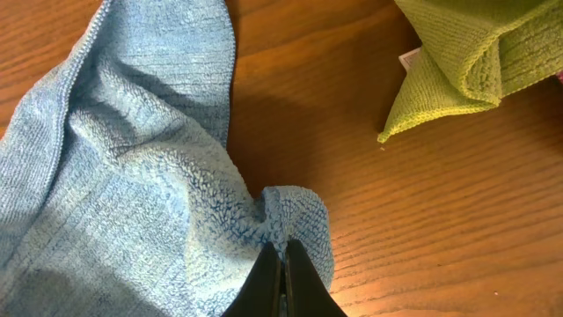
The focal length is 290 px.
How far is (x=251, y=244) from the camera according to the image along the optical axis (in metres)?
0.124

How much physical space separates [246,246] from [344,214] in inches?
3.16

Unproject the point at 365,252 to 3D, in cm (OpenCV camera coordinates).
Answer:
(5.5, 6.0, 18.0)

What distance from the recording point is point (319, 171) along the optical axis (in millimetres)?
185

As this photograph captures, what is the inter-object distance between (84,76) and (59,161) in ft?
0.208

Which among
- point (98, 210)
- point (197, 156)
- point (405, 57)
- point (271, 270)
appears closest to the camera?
point (271, 270)

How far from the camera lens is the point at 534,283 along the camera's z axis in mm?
165

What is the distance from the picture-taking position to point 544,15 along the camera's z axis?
0.495 ft

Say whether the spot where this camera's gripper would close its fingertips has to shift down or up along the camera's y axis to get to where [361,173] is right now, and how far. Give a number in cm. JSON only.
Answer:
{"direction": "up", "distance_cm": 2.5}

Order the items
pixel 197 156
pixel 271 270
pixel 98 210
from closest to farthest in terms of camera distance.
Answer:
pixel 271 270, pixel 197 156, pixel 98 210

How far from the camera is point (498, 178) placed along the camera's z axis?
169mm

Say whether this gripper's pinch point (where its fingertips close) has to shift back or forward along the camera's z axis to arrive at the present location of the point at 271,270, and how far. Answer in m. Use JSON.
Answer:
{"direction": "back", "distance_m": 0.021}

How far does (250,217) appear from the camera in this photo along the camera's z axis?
0.131 meters

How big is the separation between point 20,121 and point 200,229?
16.4 centimetres

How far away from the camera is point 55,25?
0.713ft

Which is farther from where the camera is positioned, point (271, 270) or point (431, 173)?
point (431, 173)

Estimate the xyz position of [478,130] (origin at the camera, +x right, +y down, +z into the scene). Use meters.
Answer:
(0.121, -0.016, 0.171)

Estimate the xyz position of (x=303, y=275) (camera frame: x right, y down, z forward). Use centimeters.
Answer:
(0.6, 2.8, 6.9)

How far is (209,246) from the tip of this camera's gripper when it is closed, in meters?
0.051

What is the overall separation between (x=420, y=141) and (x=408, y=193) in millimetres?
33

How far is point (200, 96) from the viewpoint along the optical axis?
196 millimetres

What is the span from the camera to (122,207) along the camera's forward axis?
0.195 m

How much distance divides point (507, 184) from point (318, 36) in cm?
14.7

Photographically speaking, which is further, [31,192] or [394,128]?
[31,192]

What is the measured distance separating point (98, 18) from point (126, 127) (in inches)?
2.78

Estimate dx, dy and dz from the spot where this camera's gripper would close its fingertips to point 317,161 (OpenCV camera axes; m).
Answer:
(0.025, -0.032, 0.091)
